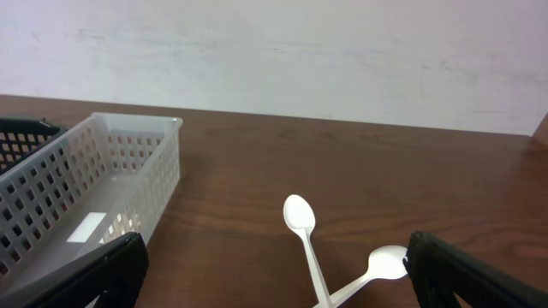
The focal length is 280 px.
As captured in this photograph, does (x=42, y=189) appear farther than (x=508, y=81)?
No

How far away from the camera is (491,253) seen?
0.318 m

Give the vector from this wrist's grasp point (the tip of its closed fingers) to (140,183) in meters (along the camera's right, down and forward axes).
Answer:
(-0.121, -0.006, 0.163)

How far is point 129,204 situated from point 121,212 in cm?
1.7

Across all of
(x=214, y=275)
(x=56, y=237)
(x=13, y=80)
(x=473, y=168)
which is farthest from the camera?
(x=13, y=80)

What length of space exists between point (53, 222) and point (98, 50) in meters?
0.415

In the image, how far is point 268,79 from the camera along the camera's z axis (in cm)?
58.2

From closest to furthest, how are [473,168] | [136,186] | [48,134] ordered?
[136,186] → [48,134] → [473,168]

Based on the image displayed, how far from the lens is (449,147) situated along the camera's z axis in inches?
21.37

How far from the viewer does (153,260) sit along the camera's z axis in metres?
0.282

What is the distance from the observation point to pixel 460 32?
0.523 m

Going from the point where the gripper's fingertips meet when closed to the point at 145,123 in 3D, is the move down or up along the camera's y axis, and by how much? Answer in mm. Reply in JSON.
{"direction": "up", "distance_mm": 73}

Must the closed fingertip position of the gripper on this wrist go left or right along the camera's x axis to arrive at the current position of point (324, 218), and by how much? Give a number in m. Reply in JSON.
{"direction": "right", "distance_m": 0.068}

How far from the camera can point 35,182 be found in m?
0.278

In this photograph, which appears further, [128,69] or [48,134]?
[128,69]

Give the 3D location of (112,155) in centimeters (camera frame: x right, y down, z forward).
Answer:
(-22.1, 0.3, 38.4)

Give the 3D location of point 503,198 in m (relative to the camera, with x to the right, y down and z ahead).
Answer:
(0.345, 0.068, 0.410)

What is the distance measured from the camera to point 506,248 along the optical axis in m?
0.325

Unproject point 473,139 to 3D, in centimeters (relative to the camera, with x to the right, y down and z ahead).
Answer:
(42.5, -2.9, 58.1)

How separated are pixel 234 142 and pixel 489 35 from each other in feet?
1.720

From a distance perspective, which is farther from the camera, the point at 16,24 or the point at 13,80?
the point at 13,80

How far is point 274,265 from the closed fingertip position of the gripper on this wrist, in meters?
0.210

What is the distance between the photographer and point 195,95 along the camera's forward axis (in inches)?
24.02

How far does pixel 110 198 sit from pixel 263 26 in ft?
1.304

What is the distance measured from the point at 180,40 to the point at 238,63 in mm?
123

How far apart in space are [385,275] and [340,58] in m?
0.415

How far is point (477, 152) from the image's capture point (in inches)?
20.97
